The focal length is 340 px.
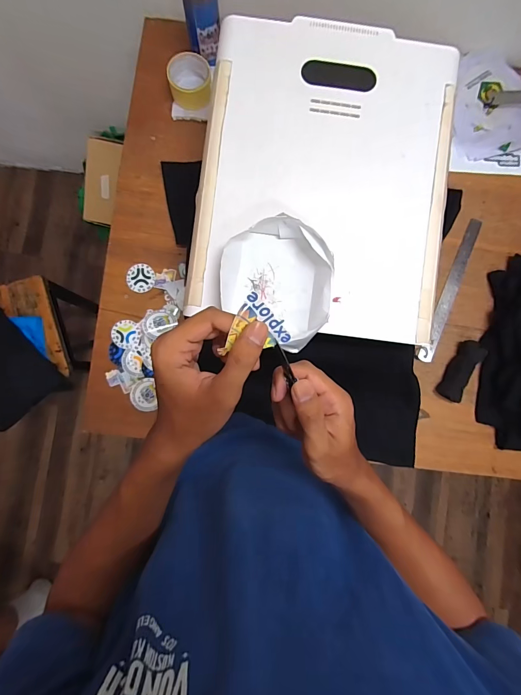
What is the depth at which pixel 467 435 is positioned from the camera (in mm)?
706

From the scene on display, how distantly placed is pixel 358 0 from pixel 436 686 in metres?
1.20

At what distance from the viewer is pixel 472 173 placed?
0.74 meters

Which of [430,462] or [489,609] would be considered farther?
[489,609]

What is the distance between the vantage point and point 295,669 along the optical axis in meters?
0.22

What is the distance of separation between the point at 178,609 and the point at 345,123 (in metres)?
0.67

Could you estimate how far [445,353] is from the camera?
0.70 meters

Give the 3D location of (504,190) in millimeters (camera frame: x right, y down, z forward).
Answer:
(522, -335, 724)

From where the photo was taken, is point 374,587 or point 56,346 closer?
point 374,587

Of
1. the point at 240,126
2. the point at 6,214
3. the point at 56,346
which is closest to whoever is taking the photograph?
the point at 240,126

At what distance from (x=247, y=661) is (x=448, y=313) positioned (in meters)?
0.69

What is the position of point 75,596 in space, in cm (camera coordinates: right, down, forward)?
(-16.4, 22.1, 30.0)

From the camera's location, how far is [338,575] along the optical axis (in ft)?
0.97

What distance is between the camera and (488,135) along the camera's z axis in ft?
2.36

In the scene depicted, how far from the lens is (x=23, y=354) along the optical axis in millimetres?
942

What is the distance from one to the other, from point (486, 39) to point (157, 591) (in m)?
1.18

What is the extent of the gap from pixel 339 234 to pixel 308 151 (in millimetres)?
146

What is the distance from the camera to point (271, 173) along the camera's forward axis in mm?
550

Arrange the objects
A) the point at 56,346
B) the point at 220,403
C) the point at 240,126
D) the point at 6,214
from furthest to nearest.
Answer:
the point at 6,214
the point at 56,346
the point at 240,126
the point at 220,403

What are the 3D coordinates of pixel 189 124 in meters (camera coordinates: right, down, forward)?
(-0.151, -0.476, 0.723)

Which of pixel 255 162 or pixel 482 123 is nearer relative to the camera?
pixel 255 162

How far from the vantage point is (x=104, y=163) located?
44.49 inches

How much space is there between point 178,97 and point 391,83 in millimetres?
427
